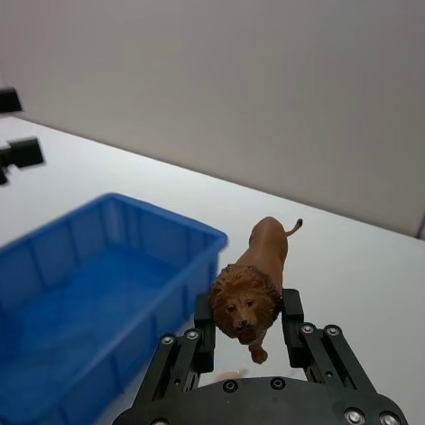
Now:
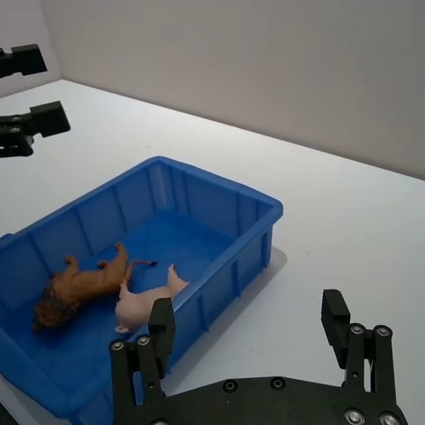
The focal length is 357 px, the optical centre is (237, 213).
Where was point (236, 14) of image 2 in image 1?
[186, 70]
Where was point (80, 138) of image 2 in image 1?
[30, 175]
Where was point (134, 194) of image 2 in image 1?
[88, 228]
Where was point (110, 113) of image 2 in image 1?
[61, 152]
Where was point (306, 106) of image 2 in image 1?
[248, 151]
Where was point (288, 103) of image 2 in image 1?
[232, 148]
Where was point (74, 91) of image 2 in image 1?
[22, 130]
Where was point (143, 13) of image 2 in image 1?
[98, 62]
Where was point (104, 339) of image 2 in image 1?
[56, 366]
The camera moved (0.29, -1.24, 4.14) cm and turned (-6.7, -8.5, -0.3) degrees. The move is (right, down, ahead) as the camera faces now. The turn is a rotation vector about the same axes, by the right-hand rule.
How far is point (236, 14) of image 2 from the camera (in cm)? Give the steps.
Match in image 1: (186, 70)
Lens distortion: small
Corrected for the turn = (186, 70) rotated by (6.7, 8.5, 0.3) degrees = (239, 21)
Disparity in y = 21 - 14 = 7 px, too small to triangulate
Estimated depth: about 51.5 cm
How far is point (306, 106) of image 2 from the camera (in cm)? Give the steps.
Match in image 1: (248, 151)
Lens distortion: small
Corrected for the turn = (248, 151) rotated by (6.7, 8.5, 0.3) degrees = (303, 106)
Disparity in x = 303 - 306 = -3 px, too small to triangulate
Estimated depth: about 53.2 cm
